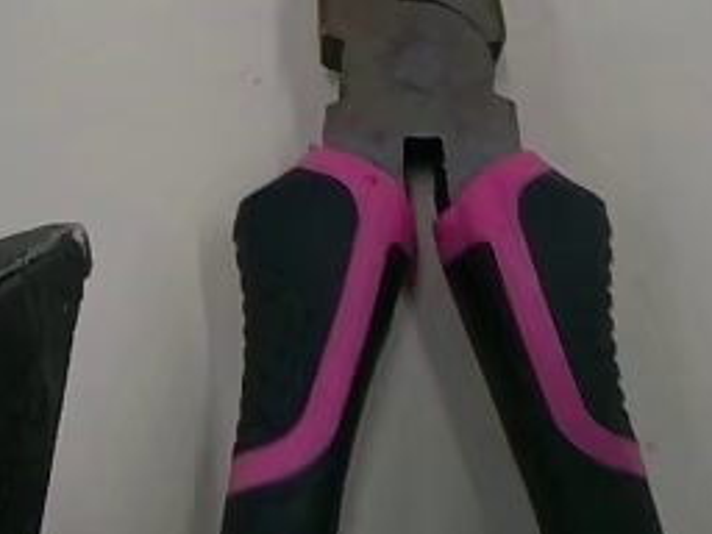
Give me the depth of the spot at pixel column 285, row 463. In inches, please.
About 5.0 in from the camera.
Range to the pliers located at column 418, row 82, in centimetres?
The depth is 14.6 cm.
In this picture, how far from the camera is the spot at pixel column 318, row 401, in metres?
About 0.129 m.
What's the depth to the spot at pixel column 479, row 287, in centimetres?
13.7 cm or so.
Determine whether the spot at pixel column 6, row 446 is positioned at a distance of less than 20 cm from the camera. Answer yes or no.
Yes.
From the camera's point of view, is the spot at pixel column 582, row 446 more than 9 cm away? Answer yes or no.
Yes.
